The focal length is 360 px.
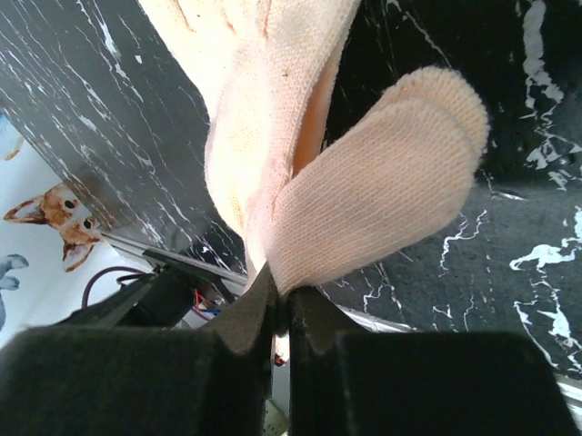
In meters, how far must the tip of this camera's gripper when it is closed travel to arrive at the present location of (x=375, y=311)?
0.107

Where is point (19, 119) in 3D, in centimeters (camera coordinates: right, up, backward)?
(-37.4, 14.1, -48.5)

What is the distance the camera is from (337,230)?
106mm

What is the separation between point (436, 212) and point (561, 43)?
5.0 centimetres

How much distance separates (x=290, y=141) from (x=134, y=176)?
28.3cm

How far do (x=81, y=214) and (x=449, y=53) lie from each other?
715 mm

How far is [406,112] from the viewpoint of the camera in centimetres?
9.2

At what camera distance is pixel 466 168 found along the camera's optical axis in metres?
0.093

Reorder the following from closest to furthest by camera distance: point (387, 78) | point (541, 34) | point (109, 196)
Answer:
point (541, 34) < point (387, 78) < point (109, 196)

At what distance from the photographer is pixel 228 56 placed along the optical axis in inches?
5.35

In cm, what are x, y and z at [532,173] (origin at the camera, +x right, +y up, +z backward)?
(7.5, 1.5, -11.0)

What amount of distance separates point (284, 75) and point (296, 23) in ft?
0.047

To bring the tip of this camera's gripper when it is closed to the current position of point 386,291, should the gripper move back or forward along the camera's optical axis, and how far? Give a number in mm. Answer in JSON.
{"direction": "forward", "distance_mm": 58}

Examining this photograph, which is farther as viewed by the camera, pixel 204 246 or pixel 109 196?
pixel 109 196

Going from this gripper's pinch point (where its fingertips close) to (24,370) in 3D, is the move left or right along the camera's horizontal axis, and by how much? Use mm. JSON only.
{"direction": "left", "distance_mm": 21}

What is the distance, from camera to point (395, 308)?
214 millimetres

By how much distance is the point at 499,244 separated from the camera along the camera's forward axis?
0.445ft

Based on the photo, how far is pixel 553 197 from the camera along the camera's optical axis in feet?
0.364

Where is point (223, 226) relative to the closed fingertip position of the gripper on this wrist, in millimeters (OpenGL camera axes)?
(-53, 16, -143)

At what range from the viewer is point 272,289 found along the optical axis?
4.24 inches

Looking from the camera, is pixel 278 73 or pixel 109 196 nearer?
pixel 278 73

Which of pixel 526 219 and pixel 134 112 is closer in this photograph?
pixel 526 219

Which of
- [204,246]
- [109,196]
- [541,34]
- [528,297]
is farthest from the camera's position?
[109,196]

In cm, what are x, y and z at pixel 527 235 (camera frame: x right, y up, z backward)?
(8.4, -0.5, -12.6)

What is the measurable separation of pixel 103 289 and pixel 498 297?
723 mm

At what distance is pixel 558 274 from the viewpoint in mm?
129

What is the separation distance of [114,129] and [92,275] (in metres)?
0.492
